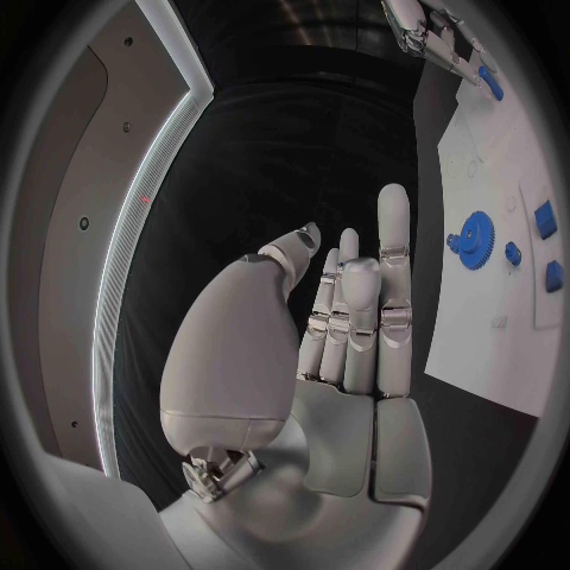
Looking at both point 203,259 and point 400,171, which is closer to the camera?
point 400,171

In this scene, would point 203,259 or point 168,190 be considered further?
point 168,190

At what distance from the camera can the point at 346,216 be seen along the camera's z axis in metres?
0.565

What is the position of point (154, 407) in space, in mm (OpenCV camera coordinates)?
(-796, 587, 677)

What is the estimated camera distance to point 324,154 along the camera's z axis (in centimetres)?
62.1

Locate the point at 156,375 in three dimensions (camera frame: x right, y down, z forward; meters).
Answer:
(-0.768, 0.421, 0.713)

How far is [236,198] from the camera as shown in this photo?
28.44 inches

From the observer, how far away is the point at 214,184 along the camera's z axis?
0.788 metres

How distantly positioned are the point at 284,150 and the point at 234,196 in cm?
30.4

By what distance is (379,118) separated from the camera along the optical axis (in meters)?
0.560

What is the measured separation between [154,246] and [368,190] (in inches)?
49.45

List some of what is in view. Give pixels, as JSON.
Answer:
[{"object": "gear", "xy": [477, 241]}, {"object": "empty palm", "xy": [344, 358]}]

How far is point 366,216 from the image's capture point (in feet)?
1.823

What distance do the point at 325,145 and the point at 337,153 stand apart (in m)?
0.070

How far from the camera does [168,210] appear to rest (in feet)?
2.913

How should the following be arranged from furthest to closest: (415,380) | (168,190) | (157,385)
(168,190) > (157,385) > (415,380)

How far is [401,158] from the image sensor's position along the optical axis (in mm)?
524

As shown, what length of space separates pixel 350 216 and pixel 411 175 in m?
0.358
